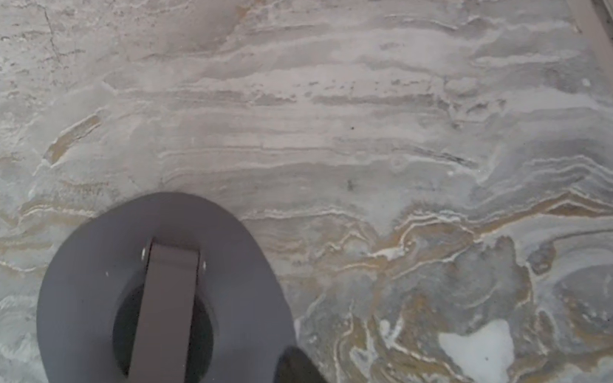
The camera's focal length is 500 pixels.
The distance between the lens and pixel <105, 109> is seventeen centimetres.
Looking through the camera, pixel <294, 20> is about eighteen centimetres away.
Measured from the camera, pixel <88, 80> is seventeen centimetres away.
